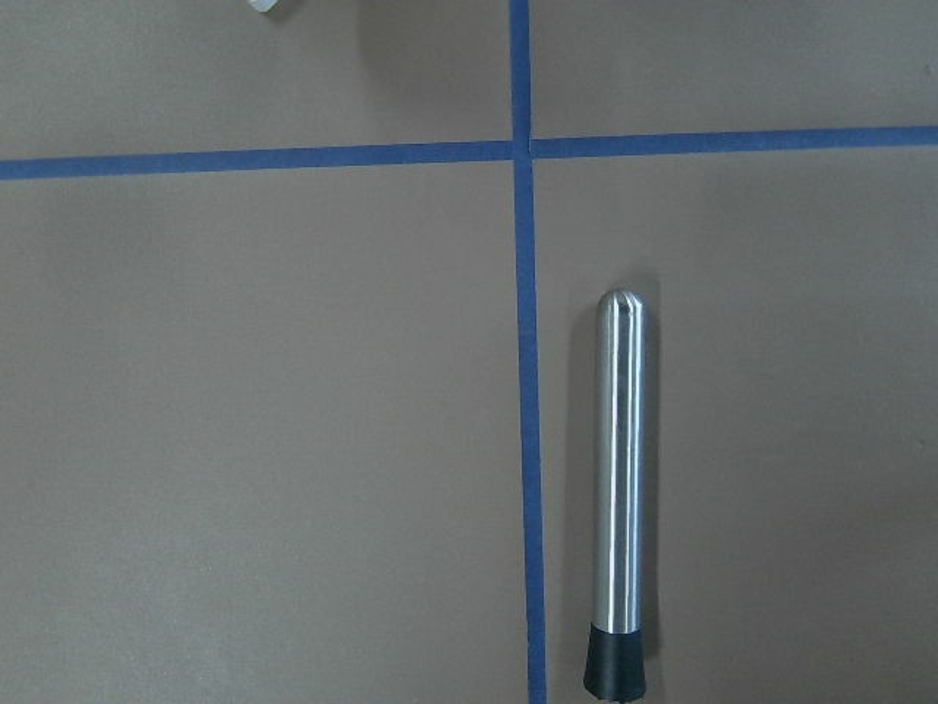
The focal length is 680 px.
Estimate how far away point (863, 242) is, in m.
0.350
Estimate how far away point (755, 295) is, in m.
0.353
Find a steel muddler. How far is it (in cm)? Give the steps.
Position in the image: (619, 470)
Edges: (597, 497), (645, 497)
Size in the image = 645 - 597 = 48 px
Real size ≈ 2.5 cm
Depth = focal length × real size / size in the image = 680 × 2.5 / 48 = 35.4 cm
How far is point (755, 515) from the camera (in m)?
0.365
